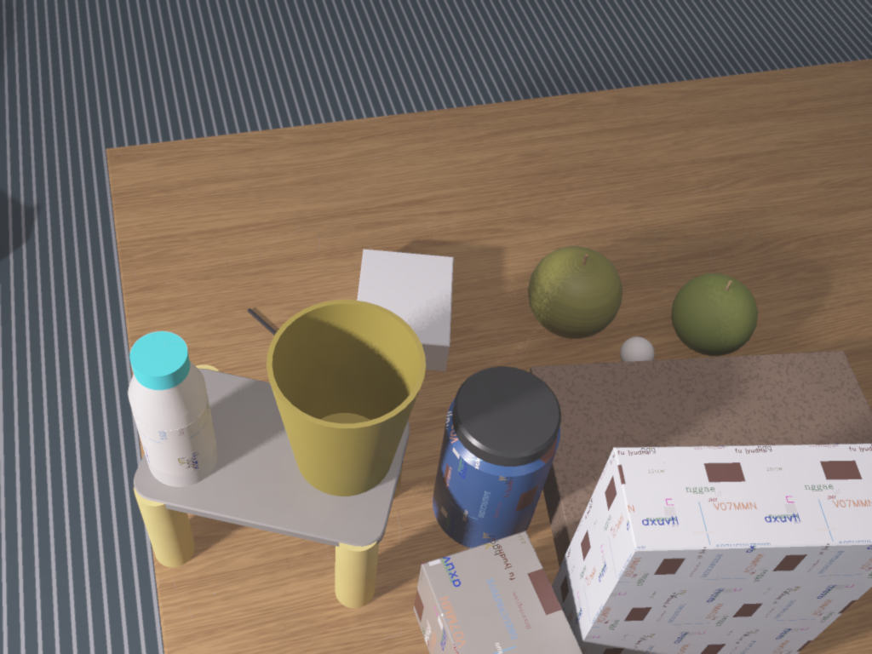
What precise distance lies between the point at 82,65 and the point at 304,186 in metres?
1.461

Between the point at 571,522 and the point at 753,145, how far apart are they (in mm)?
505

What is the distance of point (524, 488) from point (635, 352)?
0.207 metres

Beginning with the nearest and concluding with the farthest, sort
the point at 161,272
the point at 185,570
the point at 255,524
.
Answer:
the point at 255,524 → the point at 185,570 → the point at 161,272

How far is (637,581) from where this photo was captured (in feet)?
1.654

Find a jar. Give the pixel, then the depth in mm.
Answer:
[495,455], 577 mm

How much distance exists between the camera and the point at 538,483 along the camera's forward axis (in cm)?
61.6

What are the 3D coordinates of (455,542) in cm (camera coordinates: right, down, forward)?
(1.3, 15.2, 68.0)

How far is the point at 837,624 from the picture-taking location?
2.188 ft

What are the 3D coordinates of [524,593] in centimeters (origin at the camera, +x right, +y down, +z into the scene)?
(5.3, 16.1, 58.3)

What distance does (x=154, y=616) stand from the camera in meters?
1.386

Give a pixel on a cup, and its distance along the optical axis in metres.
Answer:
[345,385], 0.609 metres

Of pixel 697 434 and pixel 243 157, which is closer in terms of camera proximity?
pixel 697 434

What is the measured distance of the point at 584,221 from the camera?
886 mm

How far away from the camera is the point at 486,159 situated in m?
0.927

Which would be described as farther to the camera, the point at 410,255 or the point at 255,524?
the point at 410,255

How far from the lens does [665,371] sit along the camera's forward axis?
0.738 metres

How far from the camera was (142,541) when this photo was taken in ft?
4.769

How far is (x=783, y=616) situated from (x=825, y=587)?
0.043m
